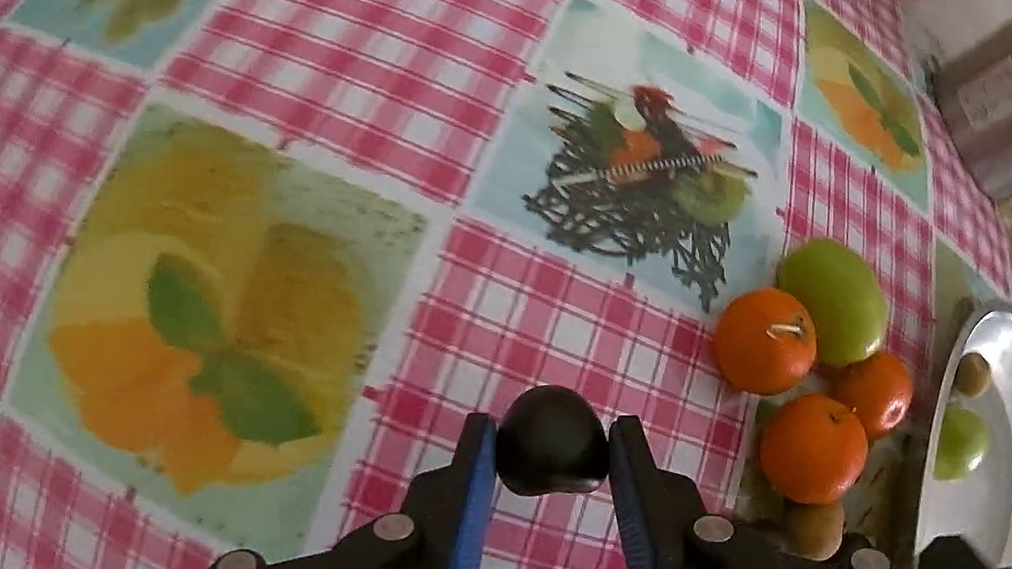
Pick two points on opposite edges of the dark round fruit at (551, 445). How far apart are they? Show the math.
True size ≈ 2.6 cm
Edges: (548, 384), (554, 493)
Size in the image = sqrt((554 - 548)^2 + (493 - 384)^2) = 109 px
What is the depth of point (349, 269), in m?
0.149
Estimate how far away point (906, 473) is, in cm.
19.3
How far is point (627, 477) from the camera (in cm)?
9.4
